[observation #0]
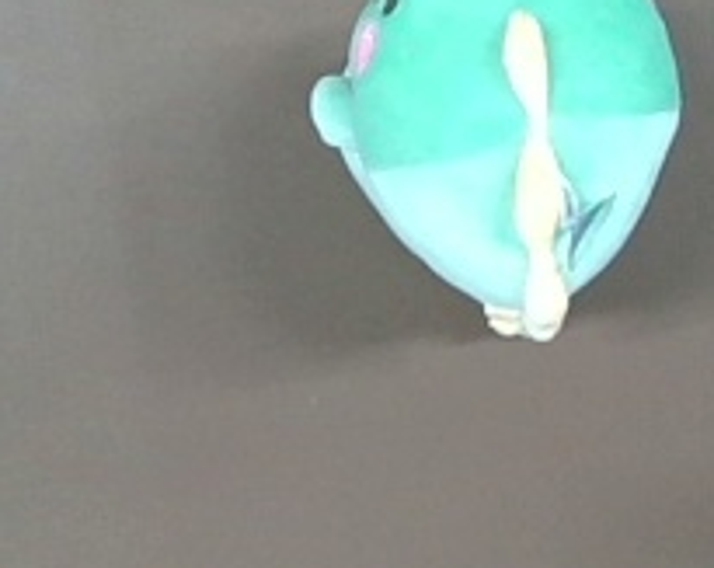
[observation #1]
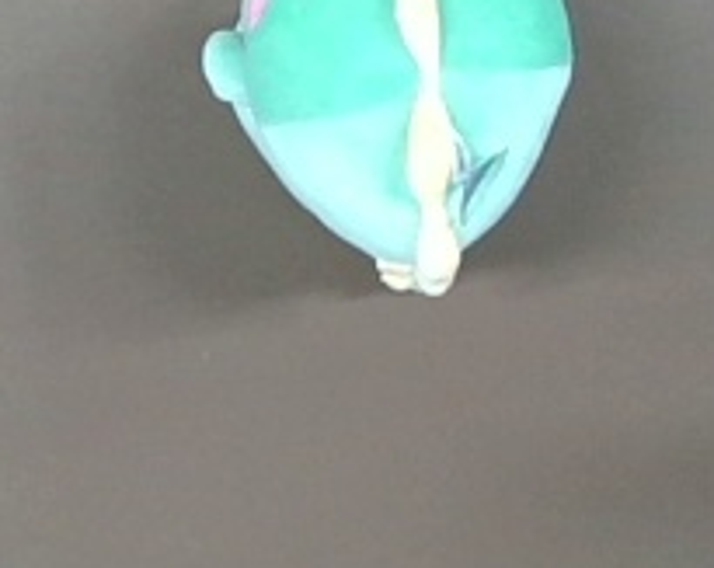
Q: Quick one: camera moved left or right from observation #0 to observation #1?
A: right
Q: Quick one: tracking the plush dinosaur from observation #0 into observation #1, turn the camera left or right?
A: left
